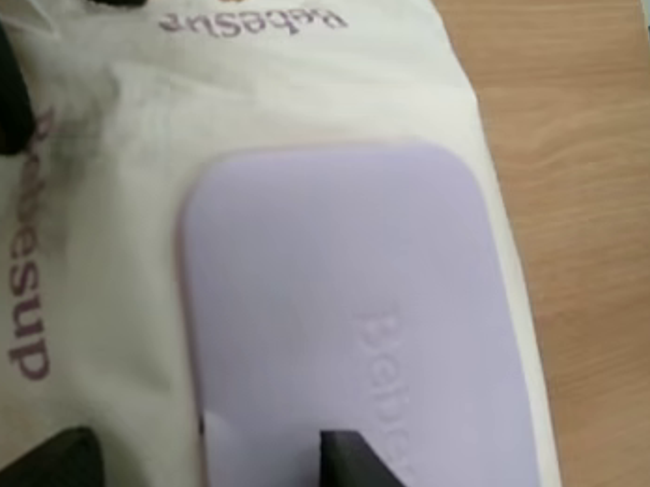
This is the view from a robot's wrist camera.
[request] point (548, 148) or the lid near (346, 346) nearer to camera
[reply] The lid near (346, 346).
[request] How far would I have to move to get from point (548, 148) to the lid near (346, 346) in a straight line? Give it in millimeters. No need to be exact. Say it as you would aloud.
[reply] One hundred seventy-nine millimetres.
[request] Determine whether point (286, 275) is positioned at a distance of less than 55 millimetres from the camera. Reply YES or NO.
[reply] NO.
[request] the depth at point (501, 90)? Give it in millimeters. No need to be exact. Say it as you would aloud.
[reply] Two hundred sixty-nine millimetres.
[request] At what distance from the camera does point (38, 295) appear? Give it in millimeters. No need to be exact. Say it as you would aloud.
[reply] One hundred twenty-two millimetres.
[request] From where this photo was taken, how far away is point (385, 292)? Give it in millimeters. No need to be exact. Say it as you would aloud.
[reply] One hundred thirty-four millimetres.
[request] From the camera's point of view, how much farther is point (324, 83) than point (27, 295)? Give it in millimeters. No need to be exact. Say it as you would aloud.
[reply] Twenty-three millimetres.
